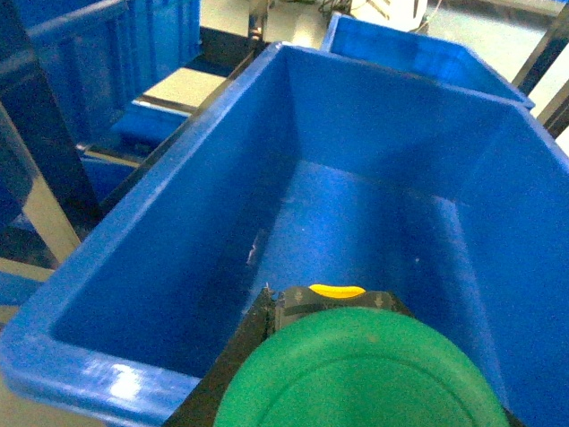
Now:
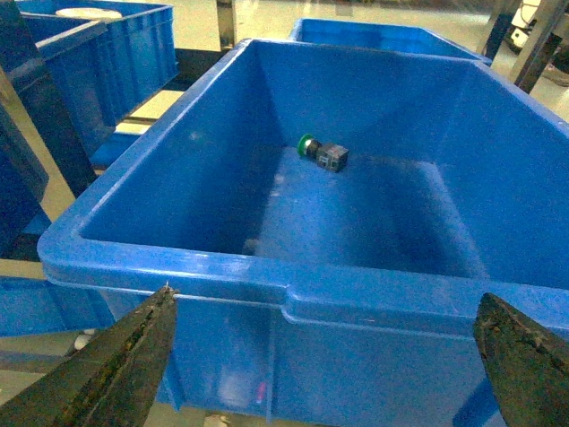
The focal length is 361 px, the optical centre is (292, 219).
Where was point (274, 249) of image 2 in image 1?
[273, 283]
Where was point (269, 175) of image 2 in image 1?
[280, 193]
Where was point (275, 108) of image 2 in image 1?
[296, 119]
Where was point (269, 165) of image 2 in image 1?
[281, 180]
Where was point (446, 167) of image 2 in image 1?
[465, 207]
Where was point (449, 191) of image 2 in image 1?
[464, 238]
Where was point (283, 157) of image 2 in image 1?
[297, 172]
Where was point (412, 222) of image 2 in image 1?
[421, 270]
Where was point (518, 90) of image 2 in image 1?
[562, 155]
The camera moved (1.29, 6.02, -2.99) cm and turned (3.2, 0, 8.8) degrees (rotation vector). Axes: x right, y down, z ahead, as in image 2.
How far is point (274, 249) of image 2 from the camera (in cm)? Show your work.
Match in image 1: (273, 283)
Lens distortion: small
Without the rotation = (273, 283) rotated by (-3.2, 0, -8.8) degrees = (284, 306)
Parallax in y = 306 - 249 = 57 px
Pixels from centre = 306 - 219 = 87 px
Depth = (focal length × move down - pixels from centre × move ahead) / parallax = (361 × 6.02 - 87 × (-2.99)) / 57 = (2173.22 - (-260.13)) / 57 = 2433.35 / 57 = 42.7 cm
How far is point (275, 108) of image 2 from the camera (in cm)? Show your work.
Match in image 1: (296, 119)
Lens distortion: small
Without the rotation = (296, 119) rotated by (-3.2, 0, -8.8) degrees = (282, 141)
Parallax in y = 141 - 108 = 33 px
Pixels from centre = 141 - 219 = -78 px
Depth = (focal length × move down - pixels from centre × move ahead) / parallax = (361 × 6.02 - (-78) × (-2.99)) / 33 = (2173.22 - 233.22) / 33 = 1940 / 33 = 58.8 cm
